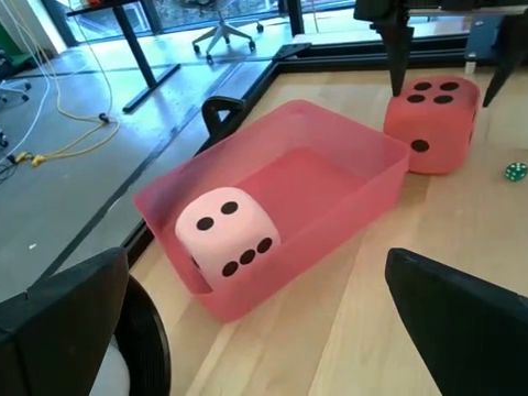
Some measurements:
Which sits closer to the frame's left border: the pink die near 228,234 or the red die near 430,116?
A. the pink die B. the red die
A. the pink die
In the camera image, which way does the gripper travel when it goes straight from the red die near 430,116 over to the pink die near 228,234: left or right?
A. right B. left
B. left
